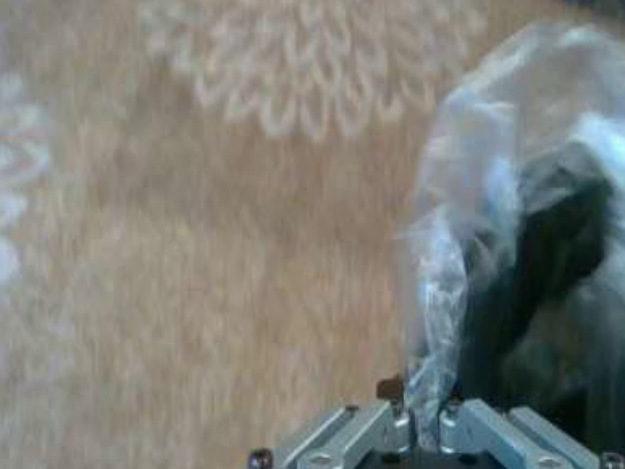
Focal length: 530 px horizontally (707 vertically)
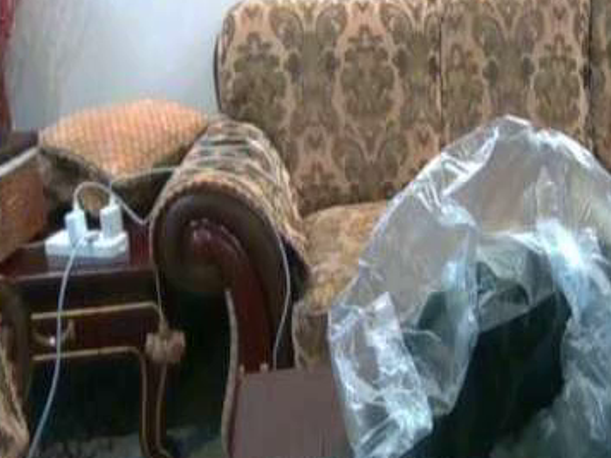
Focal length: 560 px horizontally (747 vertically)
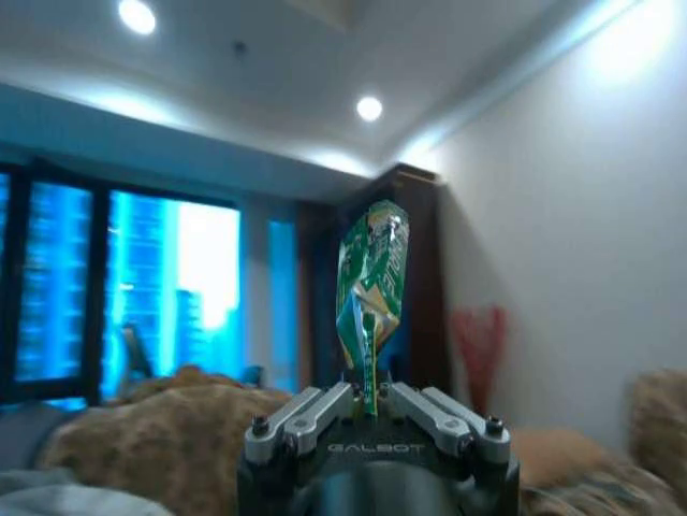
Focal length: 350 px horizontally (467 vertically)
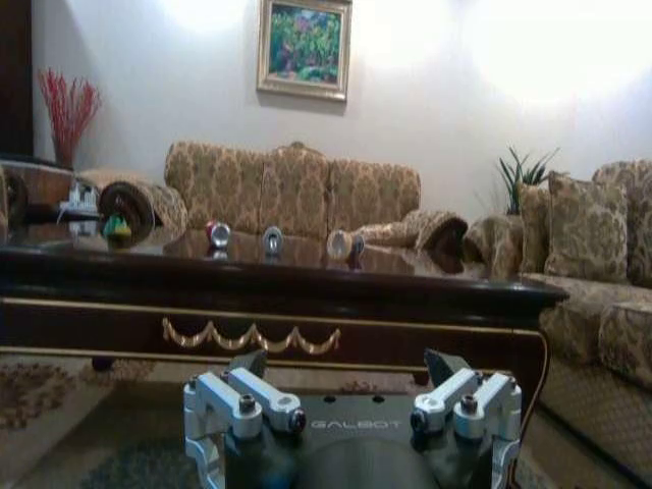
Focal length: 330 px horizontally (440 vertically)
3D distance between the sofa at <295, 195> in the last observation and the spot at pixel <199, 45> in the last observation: 1305 millimeters.
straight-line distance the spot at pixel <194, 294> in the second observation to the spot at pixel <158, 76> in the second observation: 968 millimeters.
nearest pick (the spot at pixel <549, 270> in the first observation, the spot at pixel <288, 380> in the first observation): The spot at pixel <549, 270> in the first observation.
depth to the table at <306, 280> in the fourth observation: 858 millimeters.
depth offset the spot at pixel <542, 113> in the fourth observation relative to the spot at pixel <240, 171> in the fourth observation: 529 millimeters.
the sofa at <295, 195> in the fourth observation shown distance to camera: 2660 millimeters.
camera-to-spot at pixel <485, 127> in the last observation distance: 3116 millimeters.
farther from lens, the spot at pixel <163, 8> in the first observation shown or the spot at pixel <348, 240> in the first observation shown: The spot at pixel <163, 8> in the first observation shown.
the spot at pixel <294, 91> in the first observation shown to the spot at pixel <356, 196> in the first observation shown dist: 140 millimeters.
